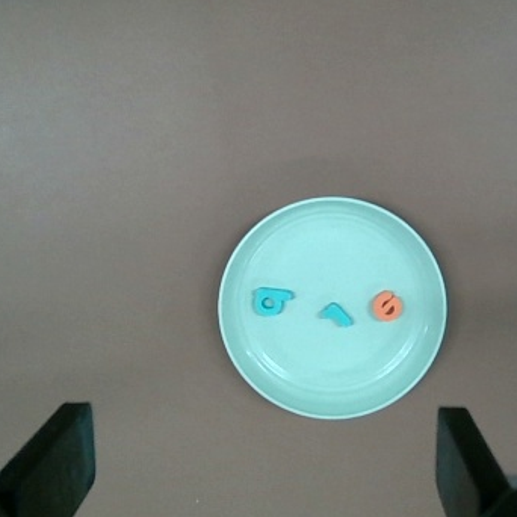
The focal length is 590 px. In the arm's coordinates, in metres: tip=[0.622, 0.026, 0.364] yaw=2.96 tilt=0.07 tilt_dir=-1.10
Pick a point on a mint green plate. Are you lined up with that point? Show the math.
Mint green plate: at (337, 250)
Spot straight below the gripper: (309, 246)
Error right in the picture ≈ 0.025 m
Error up in the picture ≈ -0.004 m
Picture right, in the arm's axes = (cos(yaw), sin(yaw)) = (cos(2.96), sin(2.96)) = (-0.984, 0.181)
Picture up, in the arm's axes = (-sin(yaw), cos(yaw)) = (-0.181, -0.984)
Move = error right × picture right + error up × picture up = 0.025 × (-0.984, 0.181) + (-0.004) × (-0.181, -0.984) = (-0.024, 0.008) m
New position = tip + move = (0.622, 0.026) + (-0.024, 0.008) = (0.598, 0.034) m
Distance to move = √((-0.024)² + 0.008²) = 0.025 m
Lined up (within 0.02 m)? 0.025 ≥ 0.02, so no
